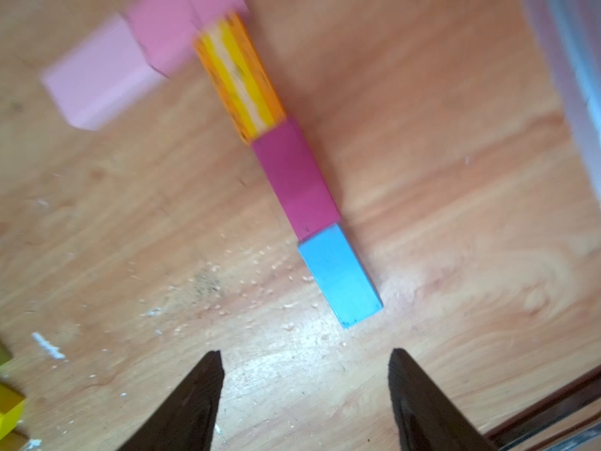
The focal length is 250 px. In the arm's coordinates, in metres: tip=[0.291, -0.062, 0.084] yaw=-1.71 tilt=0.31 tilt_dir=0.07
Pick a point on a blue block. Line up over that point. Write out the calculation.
Blue block: at (330, 259)
Spot straight below the gripper: (316, 284)
Gap right in the image: about 0.009 m
Gap up in the image: about 0.021 m
Image right, in the arm's axes = (cos(yaw), sin(yaw)) = (cos(-1.71), sin(-1.71)) = (-0.139, -0.990)
Image up, in the arm's axes = (-sin(yaw), cos(yaw)) = (0.990, -0.139)
Move = gap right * image right + gap up * image up = 0.009 * (-0.139, -0.990) + 0.021 * (0.990, -0.139) = (0.020, -0.012) m
Target = tip + move = (0.291, -0.062) + (0.020, -0.012) = (0.311, -0.074) m
Distance to move = sqrt(0.020^2 + (-0.012)^2) = 0.023 m
Lined up before the move (within 0.02 m)? 0.023 >= 0.02, so no
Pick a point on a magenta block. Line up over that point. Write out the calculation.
Magenta block: at (280, 147)
Spot straight below the gripper: (316, 284)
Gap right in the image: about -0.020 m
Gap up in the image: about 0.081 m
Image right, in the arm's axes = (cos(yaw), sin(yaw)) = (cos(-1.71), sin(-1.71)) = (-0.139, -0.990)
Image up, in the arm's axes = (-sin(yaw), cos(yaw)) = (0.990, -0.139)
Move = gap right * image right + gap up * image up = -0.020 * (-0.139, -0.990) + 0.081 * (0.990, -0.139) = (0.083, 0.009) m
Target = tip + move = (0.291, -0.062) + (0.083, 0.009) = (0.374, -0.053) m
Distance to move = sqrt(0.083^2 + 0.009^2) = 0.083 m
Lined up before the move (within 0.02 m)? 0.083 >= 0.02, so no
